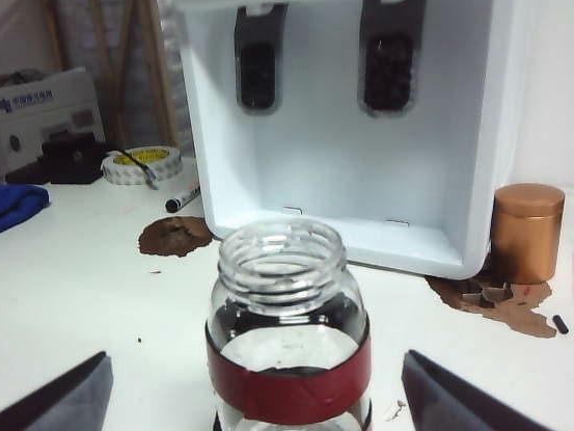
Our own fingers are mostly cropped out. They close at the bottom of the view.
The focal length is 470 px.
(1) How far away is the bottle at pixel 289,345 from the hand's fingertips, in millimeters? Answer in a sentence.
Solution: From the fingertips, the distance to the bottle at pixel 289,345 comes to 65 mm.
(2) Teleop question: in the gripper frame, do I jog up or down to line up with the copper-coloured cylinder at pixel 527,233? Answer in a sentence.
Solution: To aim directly at the copper-coloured cylinder at pixel 527,233, the end effector must shift, in its own frame, down.
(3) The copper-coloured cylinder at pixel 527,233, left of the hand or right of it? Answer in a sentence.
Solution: In this image, the copper-coloured cylinder at pixel 527,233 sits on the gripper's right.
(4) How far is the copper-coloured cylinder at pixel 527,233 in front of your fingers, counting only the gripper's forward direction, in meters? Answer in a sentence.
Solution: The axial distance from the jaws to the copper-coloured cylinder at pixel 527,233 is 0.241 m.
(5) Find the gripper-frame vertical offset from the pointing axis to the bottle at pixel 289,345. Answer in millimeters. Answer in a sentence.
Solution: For the arm to point straight at the bottle at pixel 289,345, its up/down shift in the gripper frame is 30 mm down.
